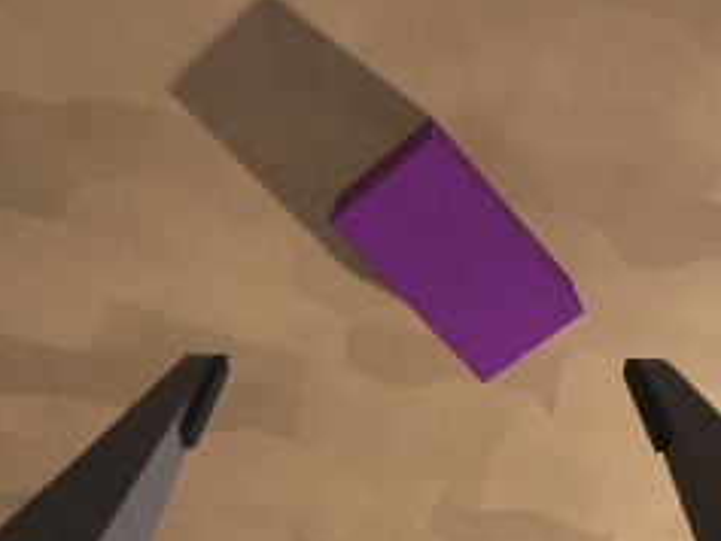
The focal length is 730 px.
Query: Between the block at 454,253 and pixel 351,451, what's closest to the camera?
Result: The block at 454,253.
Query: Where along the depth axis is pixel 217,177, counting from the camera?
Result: 21.1 centimeters.
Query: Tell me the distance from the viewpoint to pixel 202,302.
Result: 22.8 centimeters.
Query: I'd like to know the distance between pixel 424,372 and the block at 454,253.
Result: 5.6 centimeters.
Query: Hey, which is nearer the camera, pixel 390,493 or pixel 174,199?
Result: Pixel 174,199.
